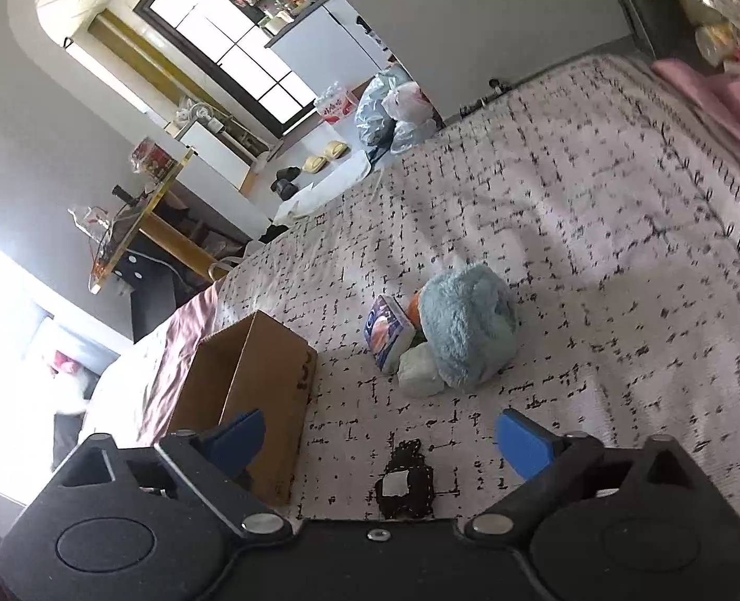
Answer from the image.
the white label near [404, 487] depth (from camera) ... 27.0 centimetres
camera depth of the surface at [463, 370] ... 28.0 centimetres
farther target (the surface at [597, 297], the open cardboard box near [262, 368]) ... the open cardboard box near [262, 368]
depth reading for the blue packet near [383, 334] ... 36.6 centimetres
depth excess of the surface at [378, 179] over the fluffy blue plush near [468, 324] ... 34.8 centimetres
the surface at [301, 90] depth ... 293.1 centimetres
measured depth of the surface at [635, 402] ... 20.9 centimetres
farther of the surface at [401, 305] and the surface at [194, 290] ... the surface at [194, 290]
